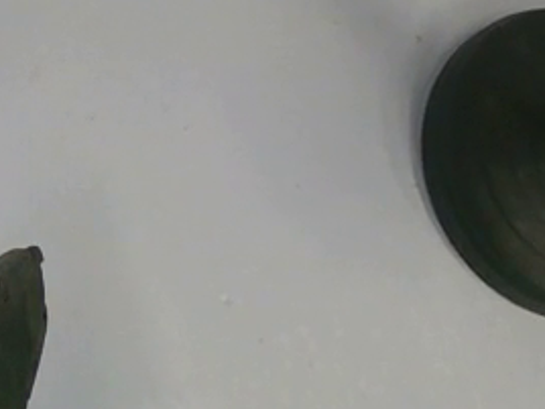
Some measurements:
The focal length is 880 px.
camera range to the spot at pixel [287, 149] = 28.1 cm
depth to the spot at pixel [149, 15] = 28.0 cm
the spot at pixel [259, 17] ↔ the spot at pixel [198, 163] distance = 5.5 cm
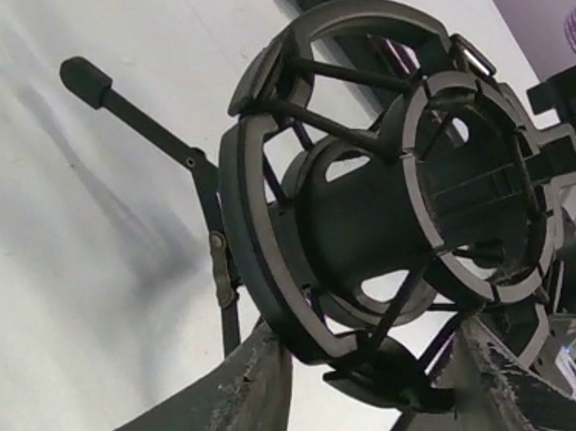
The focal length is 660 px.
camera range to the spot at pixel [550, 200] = 18.2 cm
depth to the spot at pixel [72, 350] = 27.7 cm
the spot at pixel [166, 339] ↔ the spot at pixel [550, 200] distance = 18.8 cm
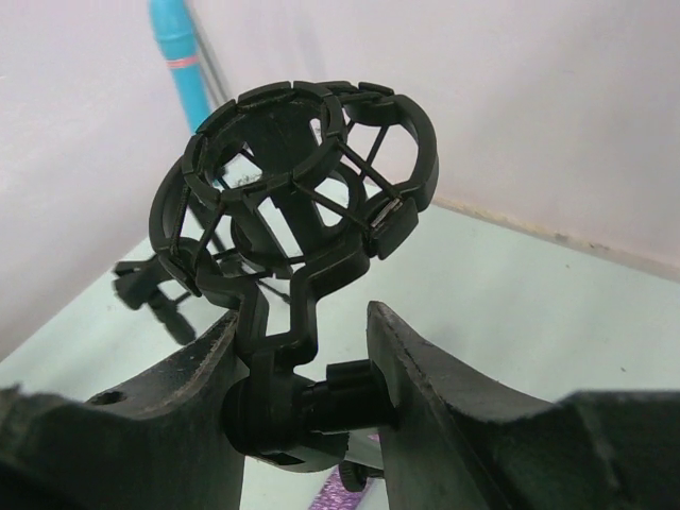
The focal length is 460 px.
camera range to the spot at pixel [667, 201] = 52.1 cm
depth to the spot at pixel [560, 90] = 50.9 cm
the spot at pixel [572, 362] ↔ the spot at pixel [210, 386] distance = 52.7 cm
